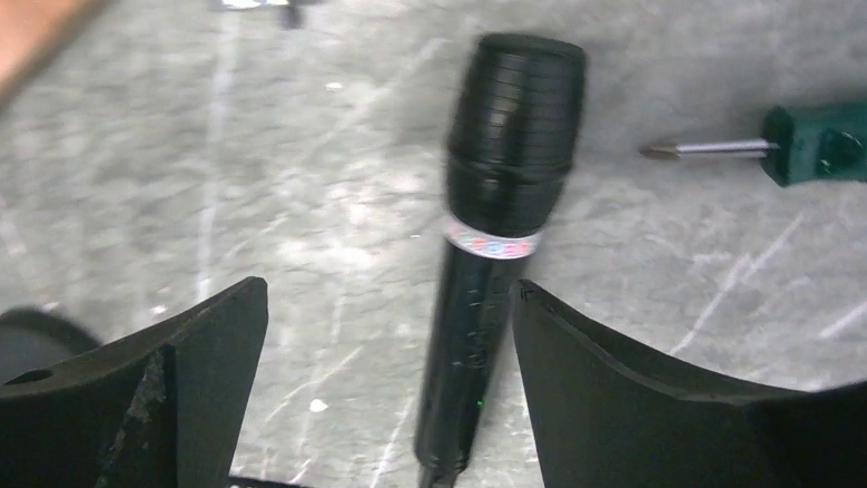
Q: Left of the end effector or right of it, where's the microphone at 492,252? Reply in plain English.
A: Going by the photo, right.
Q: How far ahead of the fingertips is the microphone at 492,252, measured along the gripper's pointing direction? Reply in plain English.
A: 0.9 inches along the approach axis.
